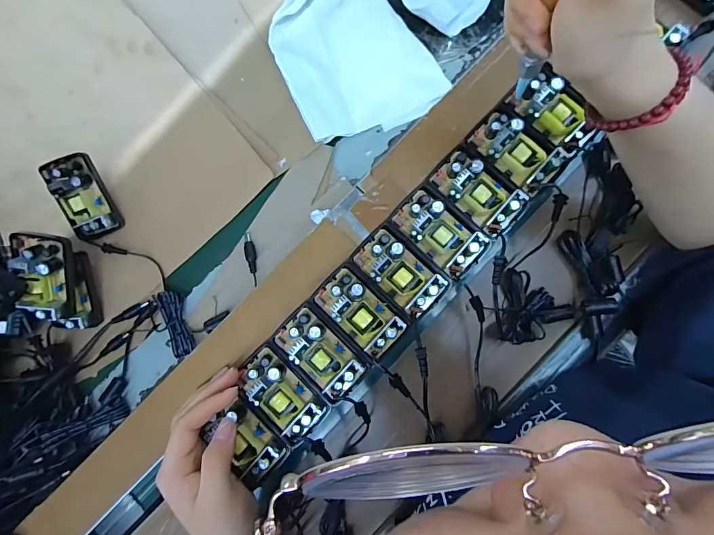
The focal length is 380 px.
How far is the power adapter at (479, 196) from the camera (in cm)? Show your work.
Endpoints: (442, 164), (515, 220)
Real span ≈ 7.9 cm
Span in pixels = √((515 − 442)² + (220 − 164)²) = 92 px
Depth = focal length × real span / span in pixels = 380 × 7.9 / 92 = 32.6 cm
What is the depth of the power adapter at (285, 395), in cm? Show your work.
Endpoints: (243, 363), (312, 431)
Real span ≈ 8.1 cm
Span in pixels = √((312 − 243)² + (431 − 363)²) = 97 px
Depth = focal length × real span / span in pixels = 380 × 8.1 / 97 = 31.7 cm
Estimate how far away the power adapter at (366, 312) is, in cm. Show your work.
Endpoints: (327, 280), (392, 344)
Real span ≈ 7.8 cm
Span in pixels = √((392 − 327)² + (344 − 280)²) = 91 px
Depth = focal length × real span / span in pixels = 380 × 7.8 / 91 = 32.6 cm
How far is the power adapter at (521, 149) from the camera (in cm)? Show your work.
Endpoints: (486, 119), (555, 177)
Real span ≈ 7.8 cm
Span in pixels = √((555 − 486)² + (177 − 119)²) = 90 px
Depth = focal length × real span / span in pixels = 380 × 7.8 / 90 = 32.9 cm
